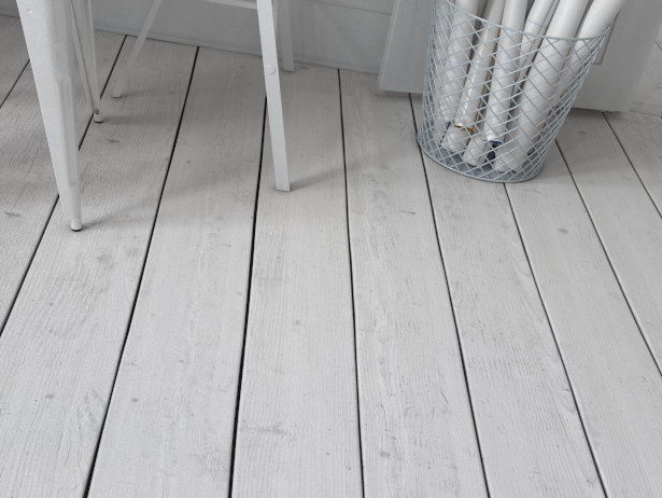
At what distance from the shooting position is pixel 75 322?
1.43 metres

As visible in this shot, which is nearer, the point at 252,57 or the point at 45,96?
the point at 45,96

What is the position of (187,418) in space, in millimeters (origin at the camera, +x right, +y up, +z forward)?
(-194, -231, 1312)

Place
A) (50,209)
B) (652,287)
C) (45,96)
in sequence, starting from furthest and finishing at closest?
(652,287) > (50,209) > (45,96)

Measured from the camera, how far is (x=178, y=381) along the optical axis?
1368mm

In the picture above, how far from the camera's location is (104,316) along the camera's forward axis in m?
1.46

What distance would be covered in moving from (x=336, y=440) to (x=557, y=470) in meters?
0.32

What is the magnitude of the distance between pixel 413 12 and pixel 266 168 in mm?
552

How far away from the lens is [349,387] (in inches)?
55.8

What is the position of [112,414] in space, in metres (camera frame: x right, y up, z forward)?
(-0.29, -0.22, 1.30)

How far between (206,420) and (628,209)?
1.13 meters

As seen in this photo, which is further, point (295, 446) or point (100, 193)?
point (100, 193)

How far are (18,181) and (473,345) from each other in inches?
33.5

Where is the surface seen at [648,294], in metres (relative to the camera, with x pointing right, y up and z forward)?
(0.59, -0.09, 1.77)

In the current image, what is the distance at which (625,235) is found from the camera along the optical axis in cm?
194

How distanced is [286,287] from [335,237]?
0.19 metres

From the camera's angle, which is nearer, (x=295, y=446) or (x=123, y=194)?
(x=295, y=446)

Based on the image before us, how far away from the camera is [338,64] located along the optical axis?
7.80 ft

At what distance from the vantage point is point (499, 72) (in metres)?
1.95

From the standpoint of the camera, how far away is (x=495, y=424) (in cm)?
140

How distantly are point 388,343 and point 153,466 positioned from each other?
1.45 ft

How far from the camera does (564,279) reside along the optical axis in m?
1.76

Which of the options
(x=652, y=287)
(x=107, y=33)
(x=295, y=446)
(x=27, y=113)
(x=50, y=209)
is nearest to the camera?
(x=295, y=446)
